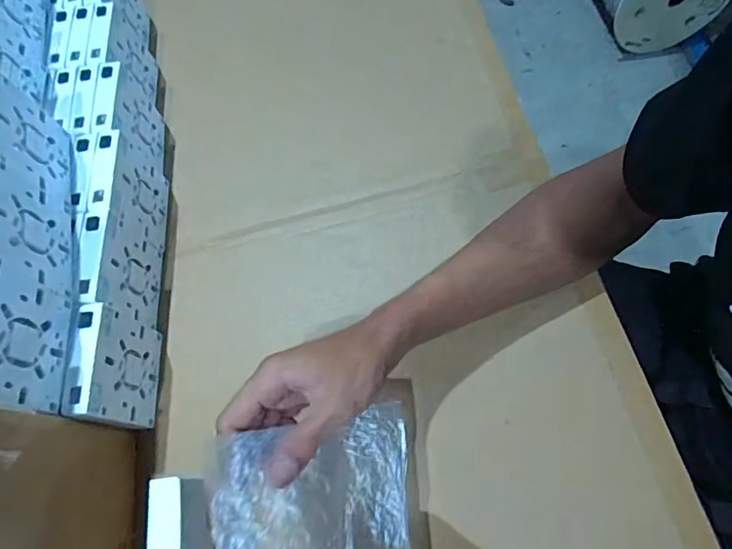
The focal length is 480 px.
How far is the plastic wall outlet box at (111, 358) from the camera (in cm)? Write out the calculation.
Edges: (126, 311), (106, 424)
True span ≈ 9.5 cm
Apparent span = √((126 - 106)² + (424 - 311)²) = 115 px
Distance from the camera = focal length · true span / apparent span = 480 · 9.5 / 115 = 39.7 cm
